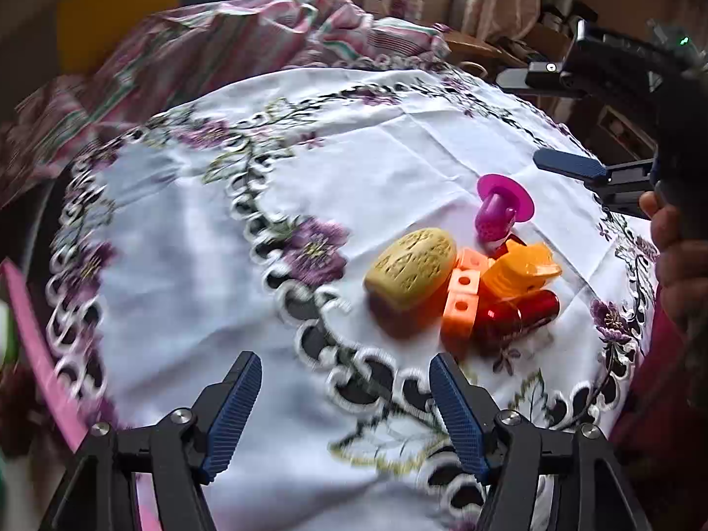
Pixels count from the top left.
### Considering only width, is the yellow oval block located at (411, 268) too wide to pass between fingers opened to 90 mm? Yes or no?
No

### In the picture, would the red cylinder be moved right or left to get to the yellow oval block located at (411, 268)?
Left

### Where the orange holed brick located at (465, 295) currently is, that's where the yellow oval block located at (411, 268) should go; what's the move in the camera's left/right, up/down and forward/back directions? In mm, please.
Right by 34 mm, down by 17 mm, back by 4 mm

